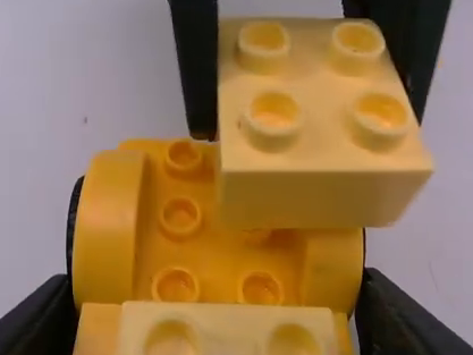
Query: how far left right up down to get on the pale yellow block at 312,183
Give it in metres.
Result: 0.015 m right / 0.036 m up
